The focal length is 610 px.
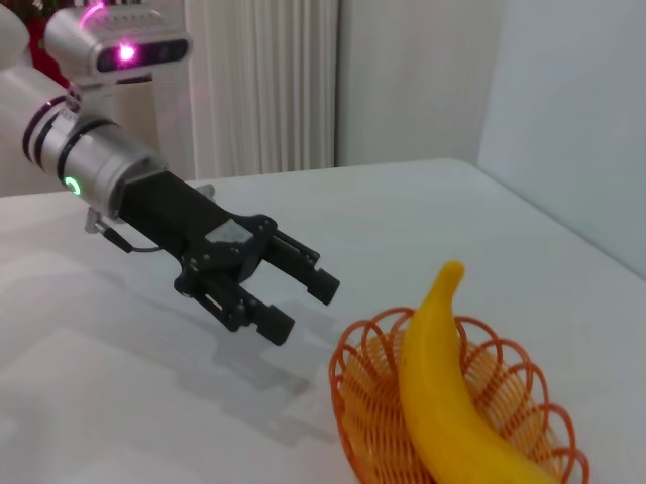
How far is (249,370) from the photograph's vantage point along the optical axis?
1.395ft

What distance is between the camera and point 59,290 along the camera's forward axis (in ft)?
1.681

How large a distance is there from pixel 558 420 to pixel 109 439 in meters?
0.275

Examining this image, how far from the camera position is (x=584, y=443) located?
1.216 ft

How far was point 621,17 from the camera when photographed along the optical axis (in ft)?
1.797

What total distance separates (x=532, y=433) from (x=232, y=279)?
193mm

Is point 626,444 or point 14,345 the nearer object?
point 626,444

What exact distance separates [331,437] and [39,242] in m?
0.370

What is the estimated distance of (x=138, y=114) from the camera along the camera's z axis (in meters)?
1.992

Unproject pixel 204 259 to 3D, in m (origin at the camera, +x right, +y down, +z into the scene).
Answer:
(-0.075, 0.010, 0.366)

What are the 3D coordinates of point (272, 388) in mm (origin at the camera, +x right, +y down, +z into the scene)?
(-38, 97, 408)

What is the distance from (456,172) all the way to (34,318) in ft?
1.687

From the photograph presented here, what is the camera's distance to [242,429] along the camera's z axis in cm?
37.6

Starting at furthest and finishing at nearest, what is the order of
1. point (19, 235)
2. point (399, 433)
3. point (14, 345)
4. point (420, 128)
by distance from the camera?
point (420, 128)
point (19, 235)
point (14, 345)
point (399, 433)

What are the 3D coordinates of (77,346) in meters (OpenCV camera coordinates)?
(-0.182, 0.075, 0.446)

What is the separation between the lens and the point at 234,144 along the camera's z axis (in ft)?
5.674

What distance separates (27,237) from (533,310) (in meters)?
0.470

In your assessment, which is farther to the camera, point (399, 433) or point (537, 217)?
point (537, 217)

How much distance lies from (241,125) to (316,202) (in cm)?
108.3

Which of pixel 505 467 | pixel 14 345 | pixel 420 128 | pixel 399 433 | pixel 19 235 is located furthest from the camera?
pixel 420 128

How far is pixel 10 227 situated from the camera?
24.17 inches

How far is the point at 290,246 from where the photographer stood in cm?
41.7

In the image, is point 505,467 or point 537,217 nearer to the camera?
point 505,467
